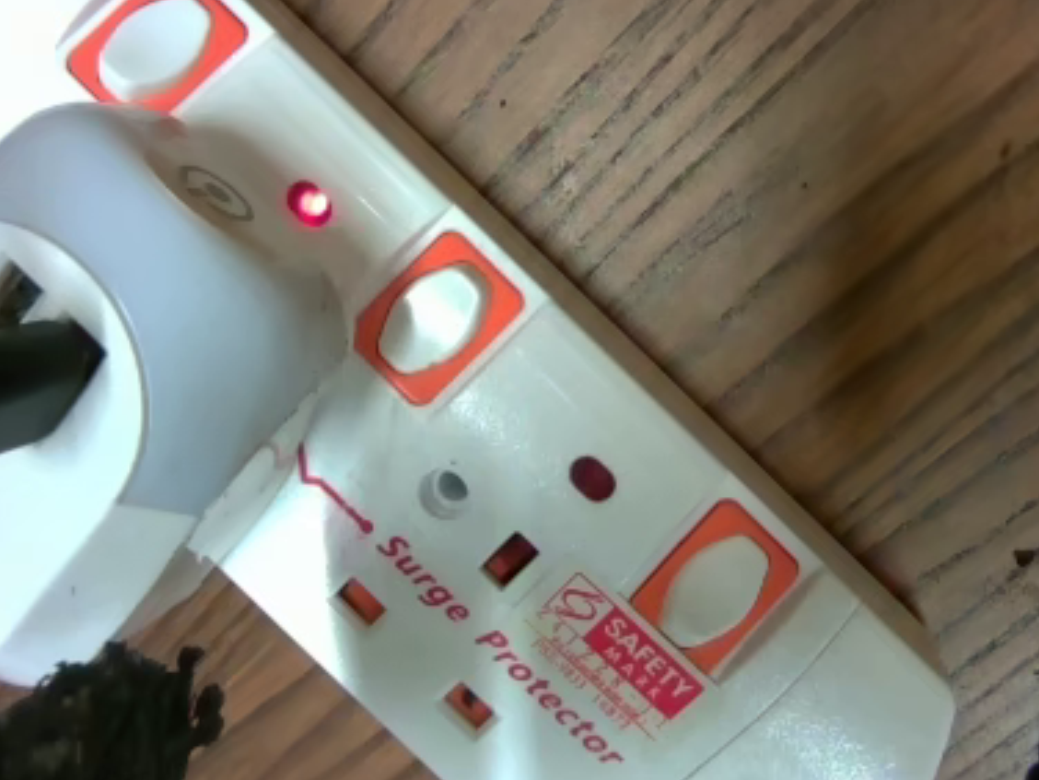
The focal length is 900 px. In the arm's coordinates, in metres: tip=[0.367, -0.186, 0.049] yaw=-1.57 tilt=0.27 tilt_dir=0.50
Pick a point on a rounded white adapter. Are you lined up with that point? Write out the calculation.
Rounded white adapter: pixel (12, 557)
Going straight down, the gripper lands at: (650, 581)
Error right in the image ≈ -0.069 m
Error up in the image ≈ 0.012 m
Image right, in the arm's axes = (cos(yaw), sin(yaw)) = (cos(-1.57), sin(-1.57)) = (0.001, -1.000)
Image up, in the arm's axes = (-sin(yaw), cos(yaw)) = (1.000, 0.001)
Move = error right × image right + error up × image up = -0.069 × (0.001, -1.000) + 0.012 × (1.000, 0.001) = (0.012, 0.069) m
New position = tip + move = (0.367, -0.186) + (0.012, 0.069) = (0.379, -0.117) m
Distance to move = √(0.012² + 0.069²) = 0.070 m
Lined up (within 0.02 m)? 0.070 ≥ 0.02, so no
